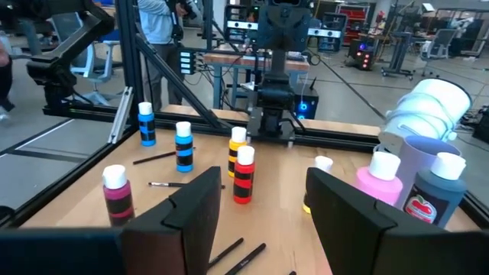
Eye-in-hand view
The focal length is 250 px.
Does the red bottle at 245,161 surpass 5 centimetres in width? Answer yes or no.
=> no
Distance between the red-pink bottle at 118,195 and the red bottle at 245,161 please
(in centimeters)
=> ~18.7 centimetres
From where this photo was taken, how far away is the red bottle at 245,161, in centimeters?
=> ~39.7 centimetres
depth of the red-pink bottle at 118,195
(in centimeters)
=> ~32.7 centimetres
